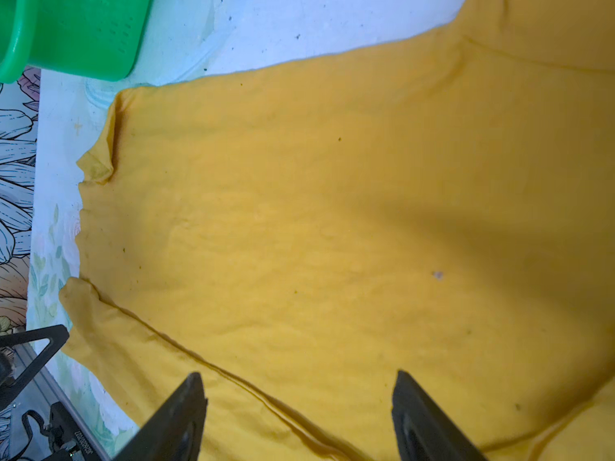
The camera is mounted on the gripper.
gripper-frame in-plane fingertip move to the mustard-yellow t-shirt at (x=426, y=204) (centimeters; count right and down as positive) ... [7, -3]
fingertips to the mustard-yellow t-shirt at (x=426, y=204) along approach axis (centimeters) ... 7
